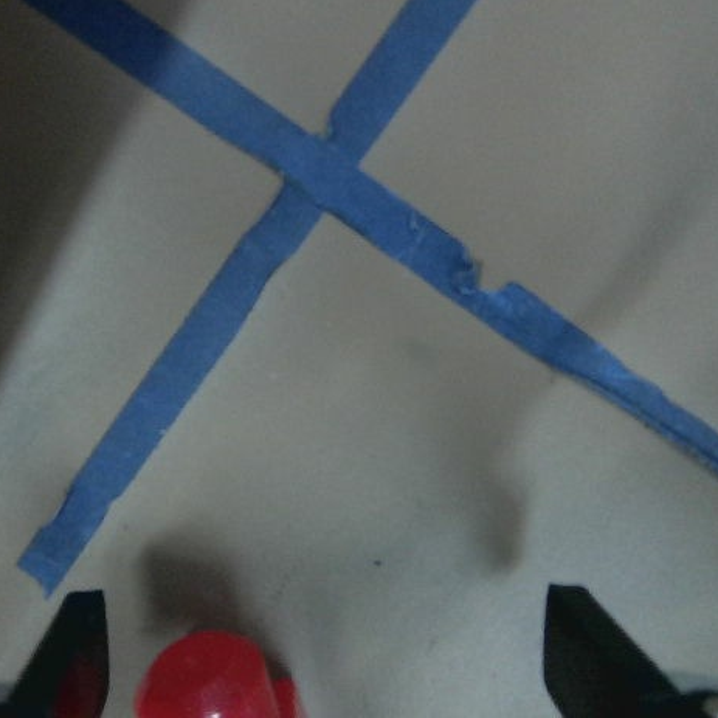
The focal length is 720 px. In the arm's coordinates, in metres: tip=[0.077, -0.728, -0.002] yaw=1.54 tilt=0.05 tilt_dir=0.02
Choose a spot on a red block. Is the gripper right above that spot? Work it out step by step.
Red block: at (220, 676)
Where the gripper would land: (321, 605)
Gap right in the image ≈ -0.021 m
Gap up in the image ≈ -0.002 m
Image right, in the arm's axes = (cos(yaw), sin(yaw)) = (cos(1.54), sin(1.54)) = (0.031, 1.000)
Image up, in the arm's axes = (-sin(yaw), cos(yaw)) = (-1.000, 0.031)
Move = gap right · image right + gap up · image up = -0.021 · (0.031, 1.000) + (-0.002) · (-1.000, 0.031) = (0.001, -0.021) m
Goal = tip + move = (0.077, -0.728) + (0.001, -0.021) = (0.078, -0.749) m
Distance to move = √(0.001² + (-0.021)²) = 0.021 m
Lined up (within 0.02 m)? 0.021 ≥ 0.02, so no
